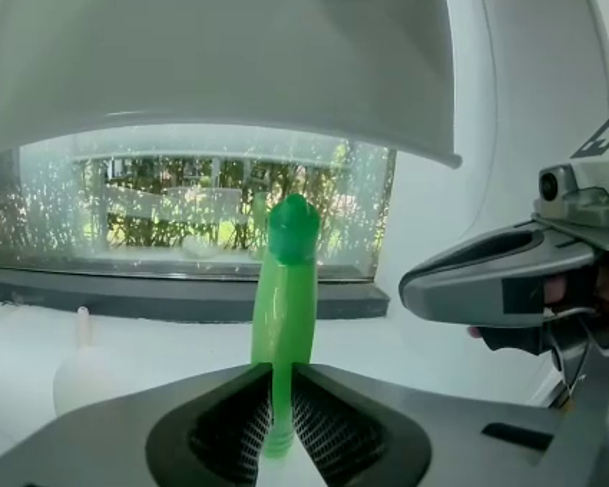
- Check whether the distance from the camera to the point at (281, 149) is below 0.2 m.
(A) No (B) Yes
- A
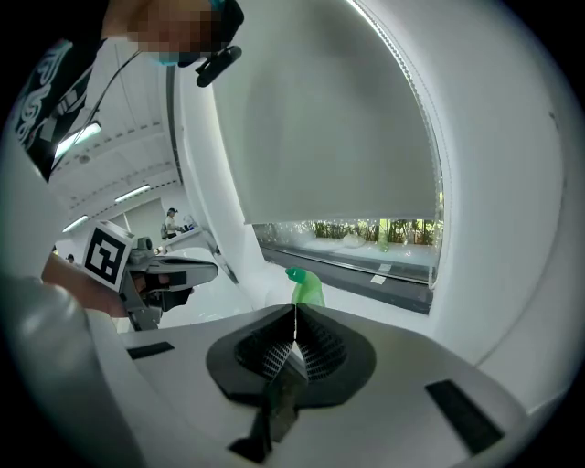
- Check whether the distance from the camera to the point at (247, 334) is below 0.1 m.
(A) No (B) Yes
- B
